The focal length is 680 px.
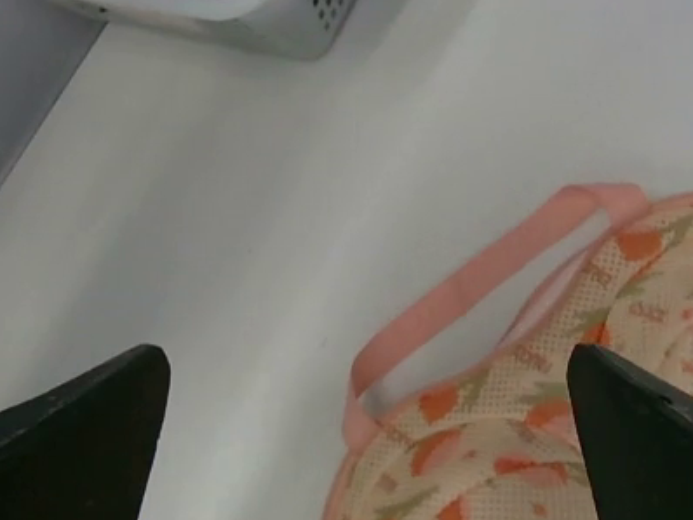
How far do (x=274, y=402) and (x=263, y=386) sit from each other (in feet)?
0.04

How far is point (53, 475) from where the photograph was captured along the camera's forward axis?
0.324ft

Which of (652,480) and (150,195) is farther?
(150,195)

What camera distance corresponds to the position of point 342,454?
0.37m

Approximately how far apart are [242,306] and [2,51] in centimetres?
37.4

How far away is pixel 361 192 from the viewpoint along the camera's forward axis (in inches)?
16.74

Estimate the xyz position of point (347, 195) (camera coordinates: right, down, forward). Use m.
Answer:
(0.001, -0.040, 0.429)

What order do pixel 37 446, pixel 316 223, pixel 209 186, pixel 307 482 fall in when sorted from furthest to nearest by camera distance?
pixel 209 186
pixel 316 223
pixel 307 482
pixel 37 446

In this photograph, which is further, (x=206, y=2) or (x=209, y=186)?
(x=209, y=186)

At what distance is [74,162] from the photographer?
0.56 metres

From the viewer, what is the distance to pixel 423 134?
1.380ft

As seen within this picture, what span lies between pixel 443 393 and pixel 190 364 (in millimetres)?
176

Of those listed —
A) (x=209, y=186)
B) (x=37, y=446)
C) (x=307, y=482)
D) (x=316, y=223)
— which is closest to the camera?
(x=37, y=446)

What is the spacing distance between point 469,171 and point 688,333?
0.521 ft

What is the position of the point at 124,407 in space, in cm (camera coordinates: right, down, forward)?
(-4.0, 2.7, 12.7)

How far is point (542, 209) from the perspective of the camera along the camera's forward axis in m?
0.37

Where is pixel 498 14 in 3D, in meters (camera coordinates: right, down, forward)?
(0.097, -0.156, 0.428)

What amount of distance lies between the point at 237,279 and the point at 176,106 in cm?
16.3

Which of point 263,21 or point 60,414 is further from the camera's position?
point 263,21

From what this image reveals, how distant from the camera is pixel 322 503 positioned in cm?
36.7

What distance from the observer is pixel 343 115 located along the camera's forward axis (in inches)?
17.84

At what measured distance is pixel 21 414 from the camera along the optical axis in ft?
0.34

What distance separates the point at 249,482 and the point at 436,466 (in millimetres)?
122
